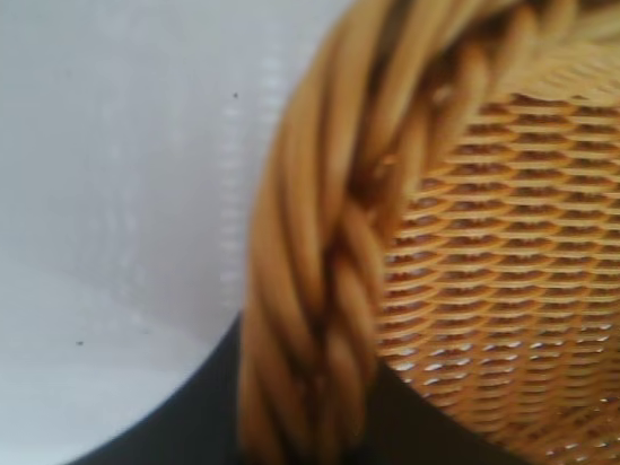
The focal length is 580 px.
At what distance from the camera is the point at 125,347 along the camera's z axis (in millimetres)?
194

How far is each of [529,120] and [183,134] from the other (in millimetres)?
97

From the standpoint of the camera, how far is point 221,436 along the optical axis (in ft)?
0.23

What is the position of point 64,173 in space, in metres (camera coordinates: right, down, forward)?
(-0.071, -0.017, 0.168)

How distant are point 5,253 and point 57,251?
0.046ft

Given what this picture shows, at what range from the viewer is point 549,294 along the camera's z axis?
0.17m

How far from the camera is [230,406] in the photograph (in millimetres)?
80

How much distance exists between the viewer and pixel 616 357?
7.33 inches

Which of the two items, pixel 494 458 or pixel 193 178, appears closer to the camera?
pixel 494 458

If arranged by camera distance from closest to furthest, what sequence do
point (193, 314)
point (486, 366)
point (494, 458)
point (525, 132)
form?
point (494, 458) → point (525, 132) → point (486, 366) → point (193, 314)

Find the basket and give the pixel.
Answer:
(315,313)

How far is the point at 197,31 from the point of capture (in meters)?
0.17

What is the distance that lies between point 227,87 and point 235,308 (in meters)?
0.07

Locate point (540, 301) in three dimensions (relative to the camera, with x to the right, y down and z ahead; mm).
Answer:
(65, 20, 168)

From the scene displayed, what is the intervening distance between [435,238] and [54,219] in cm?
11.0

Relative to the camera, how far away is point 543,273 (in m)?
0.16

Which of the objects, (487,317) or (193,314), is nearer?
(487,317)

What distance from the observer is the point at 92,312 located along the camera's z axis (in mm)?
186
